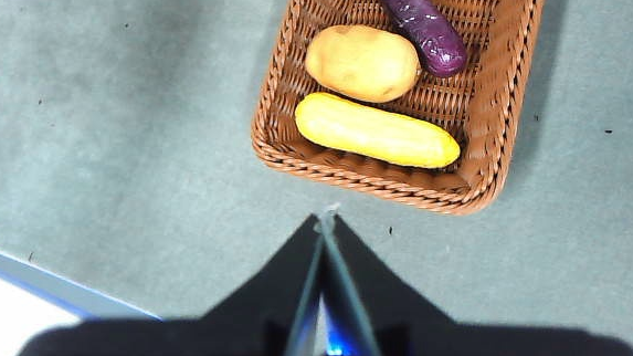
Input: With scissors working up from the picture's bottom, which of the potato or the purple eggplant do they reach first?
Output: The potato.
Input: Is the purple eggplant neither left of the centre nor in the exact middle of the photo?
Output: Yes.
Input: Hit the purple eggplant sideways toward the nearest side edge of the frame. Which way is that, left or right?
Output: Right.
